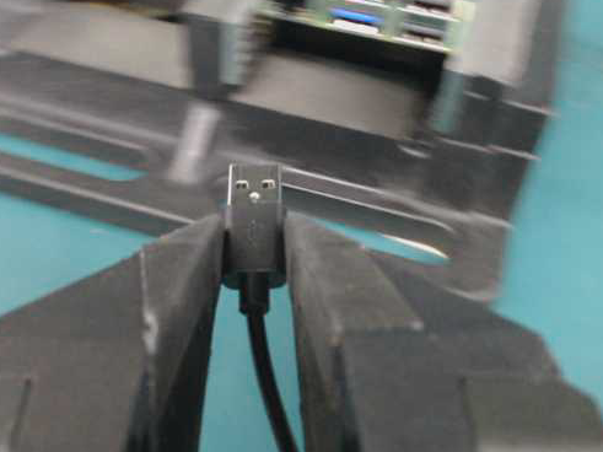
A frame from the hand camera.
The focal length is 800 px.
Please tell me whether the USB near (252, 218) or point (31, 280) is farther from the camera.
point (31, 280)

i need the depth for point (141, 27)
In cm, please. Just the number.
25.6

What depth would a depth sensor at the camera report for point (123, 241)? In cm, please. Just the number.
22.5

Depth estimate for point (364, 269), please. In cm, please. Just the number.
11.1

